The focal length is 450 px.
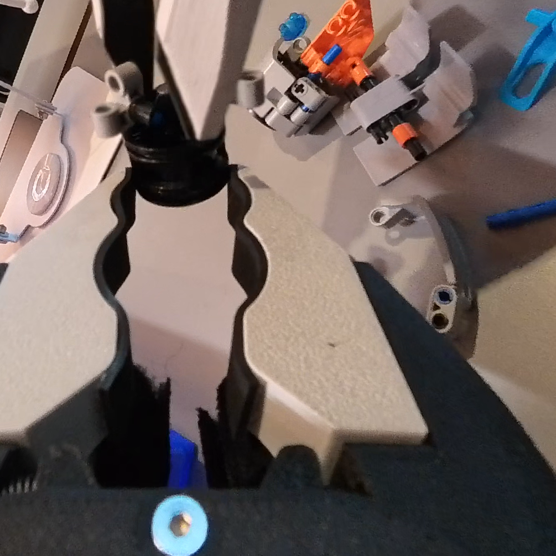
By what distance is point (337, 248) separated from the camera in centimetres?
10.2

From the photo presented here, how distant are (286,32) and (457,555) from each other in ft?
0.815

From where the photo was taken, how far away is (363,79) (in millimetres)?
201

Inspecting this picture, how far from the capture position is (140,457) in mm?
232

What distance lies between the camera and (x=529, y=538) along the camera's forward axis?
64 millimetres

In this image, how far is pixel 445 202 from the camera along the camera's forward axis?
18.9 centimetres

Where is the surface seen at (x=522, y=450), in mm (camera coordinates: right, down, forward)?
(31, 22, 72)

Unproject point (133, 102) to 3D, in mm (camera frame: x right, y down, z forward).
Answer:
(-39, -47, 108)

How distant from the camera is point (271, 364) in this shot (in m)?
0.076

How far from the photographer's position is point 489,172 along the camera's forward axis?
18.1 cm

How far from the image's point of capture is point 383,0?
0.702 feet

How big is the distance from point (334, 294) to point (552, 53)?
134 mm

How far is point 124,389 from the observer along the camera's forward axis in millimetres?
75

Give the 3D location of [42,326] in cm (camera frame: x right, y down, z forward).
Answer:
(-4.2, 0.9, 7.3)
